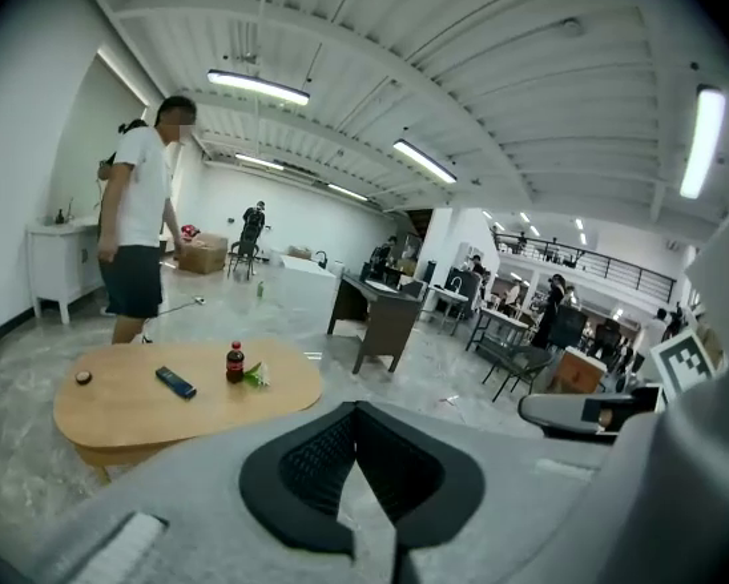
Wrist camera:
What depth would a depth sensor at the camera report for the spot at pixel 206,268? [metres]
Answer:
2.97 metres.
I need to know if the spot at pixel 463,295 is closer than 5 metres to the camera.
Answer:
Yes.
Guess how far the spot at pixel 209,269 is from the lens. [metres]
Answer:
3.07 metres.
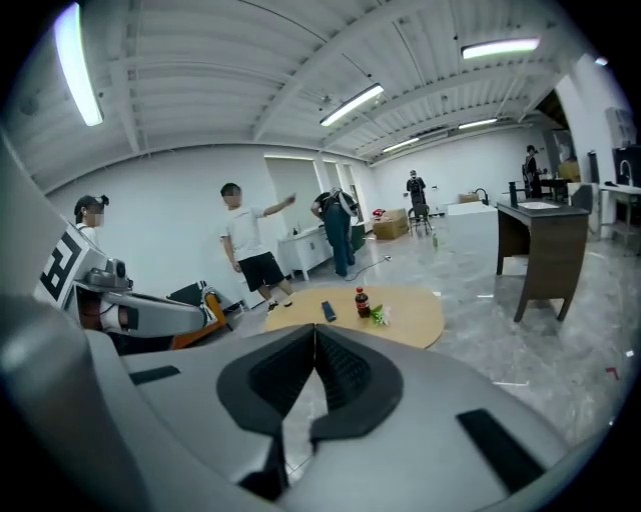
What depth would a depth sensor at the camera report for the spot at pixel 178,293? [metres]
Answer:
1.61 metres.
I need to know if the spot at pixel 282,153 is closer than 1 metre to the camera.
Answer:
No.
Guess how far the spot at pixel 251,303 is from the lens. [metres]
Answer:
2.13 metres.
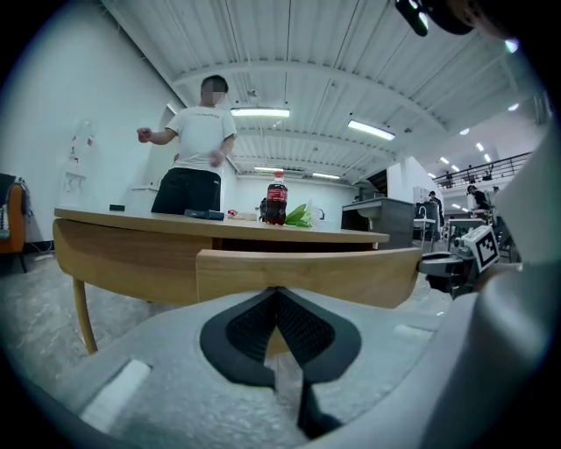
What depth would a depth sensor at the camera report for the spot at pixel 173,266? [metres]
Answer:
0.15 metres.
I need to know if the spot at pixel 307,195 is closer than 7.7 metres to the camera.
Answer:
Yes.
Guess how far the spot at pixel 193,135 is from the lens. [metres]
Answer:
0.74 metres.
